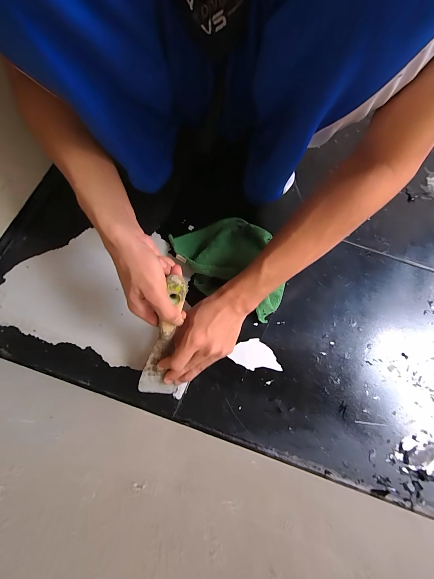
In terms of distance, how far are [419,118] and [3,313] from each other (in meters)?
0.631

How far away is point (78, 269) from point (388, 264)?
0.583 m

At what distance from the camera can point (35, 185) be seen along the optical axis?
1.654ft

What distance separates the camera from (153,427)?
404 mm

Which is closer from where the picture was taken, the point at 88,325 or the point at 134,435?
the point at 134,435

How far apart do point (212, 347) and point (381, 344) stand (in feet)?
0.994

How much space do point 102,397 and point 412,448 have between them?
19.26 inches

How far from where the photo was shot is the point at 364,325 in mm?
456

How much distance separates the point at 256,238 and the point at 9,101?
1.432 feet

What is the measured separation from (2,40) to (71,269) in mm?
353

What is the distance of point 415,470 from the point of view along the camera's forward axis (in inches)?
15.31

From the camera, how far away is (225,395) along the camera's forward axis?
0.418 metres

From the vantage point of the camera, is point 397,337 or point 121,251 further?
point 397,337

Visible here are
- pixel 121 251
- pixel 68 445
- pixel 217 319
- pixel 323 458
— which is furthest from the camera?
pixel 68 445

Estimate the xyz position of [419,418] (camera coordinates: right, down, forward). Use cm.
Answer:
(31.9, 20.3, 40.9)

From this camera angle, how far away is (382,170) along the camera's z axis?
27.1 centimetres

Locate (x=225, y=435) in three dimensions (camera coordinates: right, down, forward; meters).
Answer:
(0.014, 0.226, 0.402)

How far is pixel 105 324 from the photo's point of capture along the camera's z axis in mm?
457

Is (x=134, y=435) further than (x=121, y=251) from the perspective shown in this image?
Yes

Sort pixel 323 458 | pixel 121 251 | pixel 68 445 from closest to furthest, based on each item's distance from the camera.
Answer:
pixel 121 251 < pixel 323 458 < pixel 68 445

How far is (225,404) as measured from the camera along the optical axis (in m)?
0.414

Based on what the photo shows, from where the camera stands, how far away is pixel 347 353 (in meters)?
0.439

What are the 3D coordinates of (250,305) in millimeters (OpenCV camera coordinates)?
(47, 22, 368)
